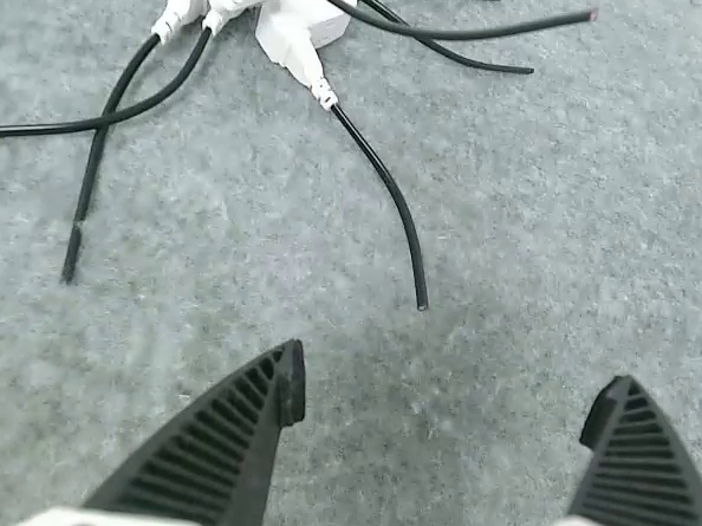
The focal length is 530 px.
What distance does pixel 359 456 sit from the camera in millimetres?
219

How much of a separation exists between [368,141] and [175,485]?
0.23m

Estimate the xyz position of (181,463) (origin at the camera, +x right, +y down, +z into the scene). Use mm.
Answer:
(-28, 33, 88)

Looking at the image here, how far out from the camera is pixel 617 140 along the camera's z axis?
0.34 meters

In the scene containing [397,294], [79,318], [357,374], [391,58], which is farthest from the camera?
[391,58]

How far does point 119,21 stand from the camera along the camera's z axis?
10.47 inches

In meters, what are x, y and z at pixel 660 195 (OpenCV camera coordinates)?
(0.191, -0.042, 0.329)

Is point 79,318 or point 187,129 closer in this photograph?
point 79,318

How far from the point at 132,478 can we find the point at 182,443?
0.01 metres

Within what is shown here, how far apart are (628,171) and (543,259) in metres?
0.10

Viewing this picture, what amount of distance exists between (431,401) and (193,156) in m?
0.16

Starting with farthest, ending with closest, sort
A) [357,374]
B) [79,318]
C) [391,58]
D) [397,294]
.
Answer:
[391,58]
[397,294]
[357,374]
[79,318]

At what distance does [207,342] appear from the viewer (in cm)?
22.0

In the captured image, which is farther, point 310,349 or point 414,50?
point 414,50

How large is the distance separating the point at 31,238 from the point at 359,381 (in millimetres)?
147

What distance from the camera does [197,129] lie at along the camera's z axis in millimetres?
256

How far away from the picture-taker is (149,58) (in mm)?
263

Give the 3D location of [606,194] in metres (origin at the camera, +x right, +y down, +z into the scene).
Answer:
(0.152, -0.041, 0.317)

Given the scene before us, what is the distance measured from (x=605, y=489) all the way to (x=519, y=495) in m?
0.16

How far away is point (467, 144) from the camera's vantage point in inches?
11.88

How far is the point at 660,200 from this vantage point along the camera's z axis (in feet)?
1.07

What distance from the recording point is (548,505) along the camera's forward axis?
0.764 feet

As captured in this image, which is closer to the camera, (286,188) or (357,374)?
(357,374)
